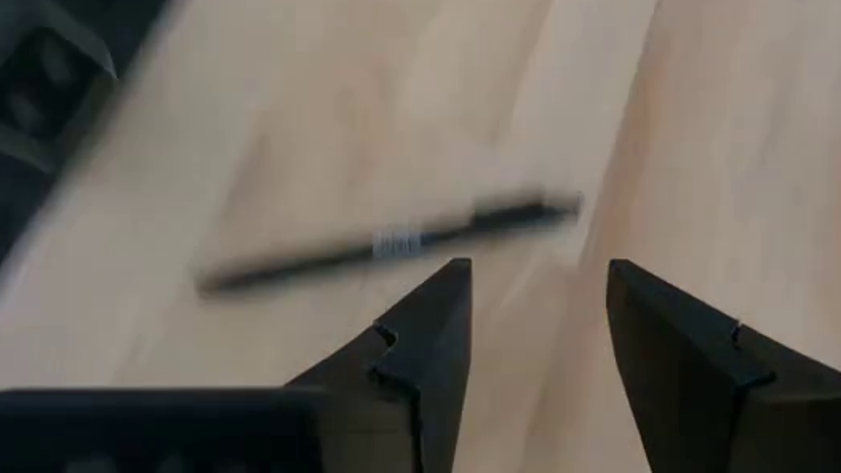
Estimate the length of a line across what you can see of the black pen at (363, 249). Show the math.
Actual span ≈ 14.2 cm
Endpoints: (201, 287), (579, 200)
Apparent span = √((579 − 201)² + (287 − 200)²) = 388 px
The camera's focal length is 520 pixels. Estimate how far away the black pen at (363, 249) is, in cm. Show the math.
Depth = focal length × actual span ÷ apparent span = 520 × 14.2 ÷ 388 = 19.0 cm
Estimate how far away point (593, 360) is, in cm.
19.0
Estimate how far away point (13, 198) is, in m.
0.182
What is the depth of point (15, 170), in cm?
18.4
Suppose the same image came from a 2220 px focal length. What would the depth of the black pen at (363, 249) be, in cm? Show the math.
Depth = focal length × actual span ÷ apparent span = 2220 × 14.2 ÷ 388 = 81.2 cm
